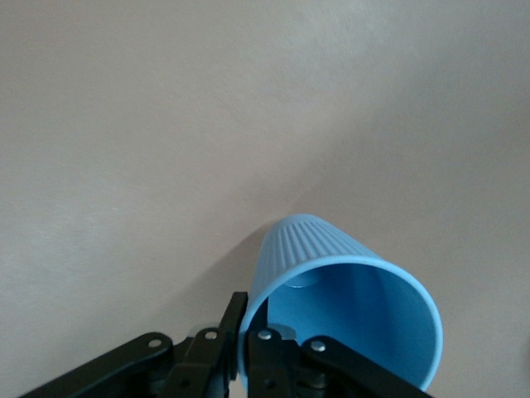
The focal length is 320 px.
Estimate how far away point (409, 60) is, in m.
0.255
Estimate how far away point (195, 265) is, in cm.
25.9
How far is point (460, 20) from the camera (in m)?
0.256
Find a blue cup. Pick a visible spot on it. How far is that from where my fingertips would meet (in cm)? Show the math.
Where the fingertips would meet: pixel (247, 324), depth ≈ 16.4 cm
Blue cup: pixel (326, 285), depth ≈ 23.7 cm
Ahead = object depth - fingertip depth = 23.7 - 16.4 = 7.3 cm
Right of the fingertips ≈ 5.4 cm
Down from the fingertips ≈ -0.1 cm
Total distance = √(ahead² + right² + down²) = √(7.3² + 5.4² + (-0.1)²) = 9.1 cm
